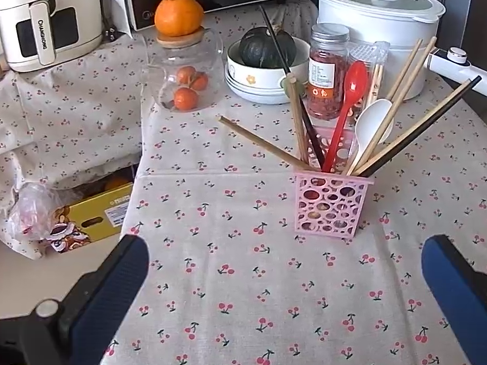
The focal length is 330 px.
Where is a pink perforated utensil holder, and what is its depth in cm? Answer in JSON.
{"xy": [328, 201], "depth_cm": 32.0}
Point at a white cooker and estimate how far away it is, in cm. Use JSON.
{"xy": [378, 10], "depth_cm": 44.0}
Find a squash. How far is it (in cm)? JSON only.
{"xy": [179, 15], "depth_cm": 45.6}
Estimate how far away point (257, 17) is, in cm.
72.5
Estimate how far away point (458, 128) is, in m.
0.511
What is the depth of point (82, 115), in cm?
57.6
